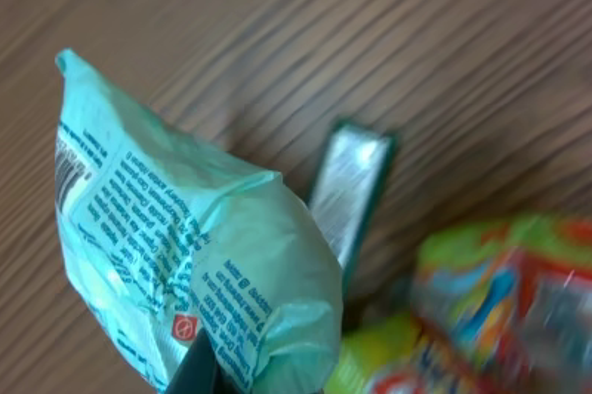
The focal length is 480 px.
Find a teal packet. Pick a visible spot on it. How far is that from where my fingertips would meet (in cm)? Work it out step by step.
Where the fingertips would meet: at (239, 355), depth ≈ 9.5 cm
Teal packet: at (196, 249), depth ≈ 8.9 cm
Forward = object depth - fingertip depth = 8.9 - 9.5 = -0.6 cm
Right of the fingertips ≈ -0.8 cm
Down from the fingertips ≈ -2.2 cm
Straight-line distance = sqrt(forward^2 + right^2 + down^2) = sqrt((-0.6)^2 + (-0.8)^2 + (-2.2)^2) = 2.4 cm
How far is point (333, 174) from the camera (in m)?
0.216
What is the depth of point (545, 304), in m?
0.185
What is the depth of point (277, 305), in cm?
7.8
